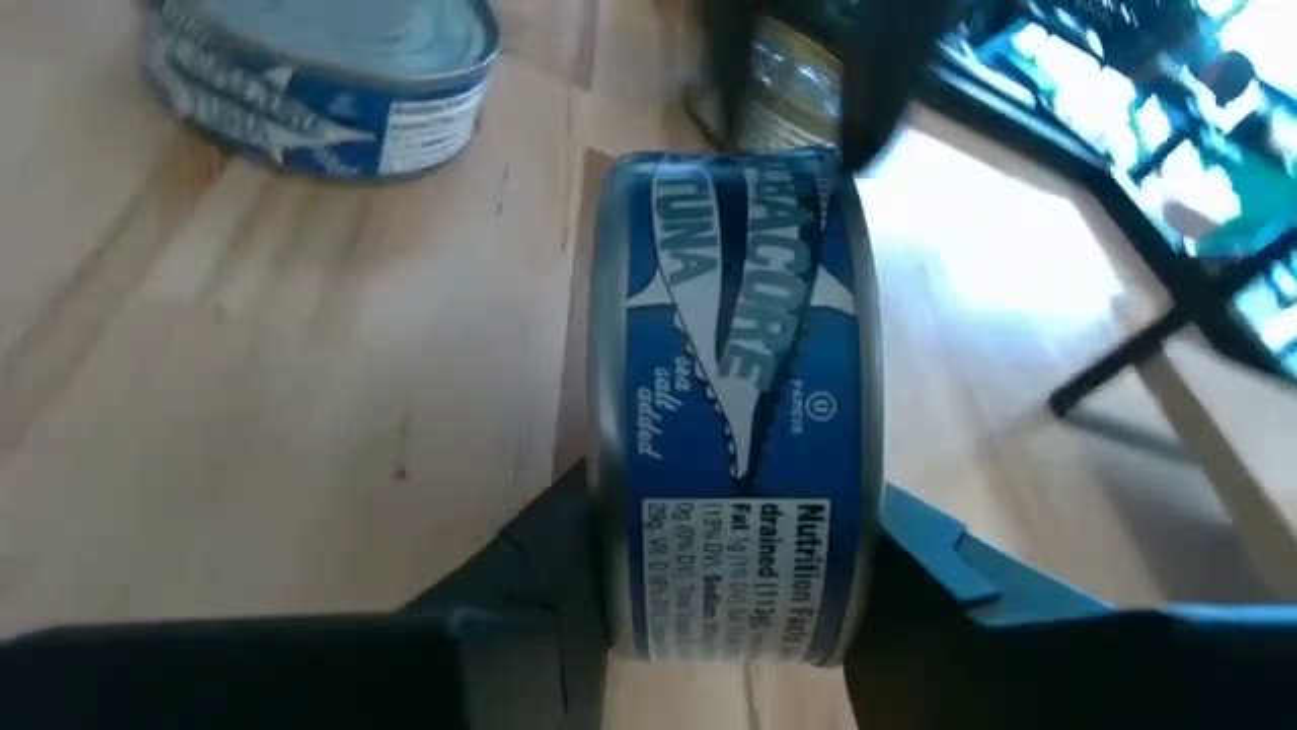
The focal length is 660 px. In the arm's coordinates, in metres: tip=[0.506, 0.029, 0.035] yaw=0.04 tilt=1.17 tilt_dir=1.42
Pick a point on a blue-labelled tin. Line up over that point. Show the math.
Blue-labelled tin: pixel (732, 406)
Going straight down, the gripper lands at: (724, 478)
Error right in the picture ≈ -0.017 m
Error up in the picture ≈ -0.014 m, after correcting for the viewing angle (in raw pixels, the point is above the landing spot)
Picture right, in the arm's axes = (cos(yaw), sin(yaw)) = (cos(0.04), sin(0.04)) = (0.999, 0.040)
Picture up, in the arm's axes = (-sin(yaw), cos(yaw)) = (-0.040, 0.999)
Move = error right × picture right + error up × picture up = -0.017 × (0.999, 0.040) + (-0.014) × (-0.040, 0.999) = (-0.016, -0.015) m
New position = tip + move = (0.506, 0.029) + (-0.016, -0.015) = (0.490, 0.014) m
Length of the move = √((-0.016)² + (-0.015)²) = 0.022 m
Lined up already (within 0.02 m)? 0.022 ≥ 0.02, so no
